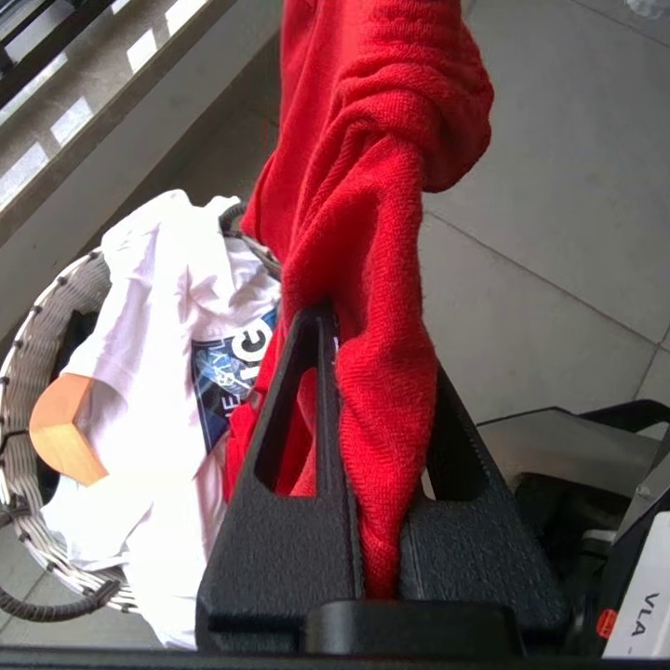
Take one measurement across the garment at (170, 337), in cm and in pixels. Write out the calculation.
Physical size ~ 36.6 cm
Edges: (113, 565), (203, 207)
Apparent size = sqrt((203 - 113)**2 + (565 - 207)**2) = 369 px
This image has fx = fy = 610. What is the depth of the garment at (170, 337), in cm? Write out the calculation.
Distance = focal length * physical size / apparent size = 610 * 36.6 / 369 = 60.5 cm
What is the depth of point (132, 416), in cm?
61.1
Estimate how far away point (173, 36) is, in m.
0.83
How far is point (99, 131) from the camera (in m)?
0.80
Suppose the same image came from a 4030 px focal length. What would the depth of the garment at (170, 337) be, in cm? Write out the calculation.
Distance = focal length * physical size / apparent size = 4030 * 36.6 / 369 = 399.7 cm
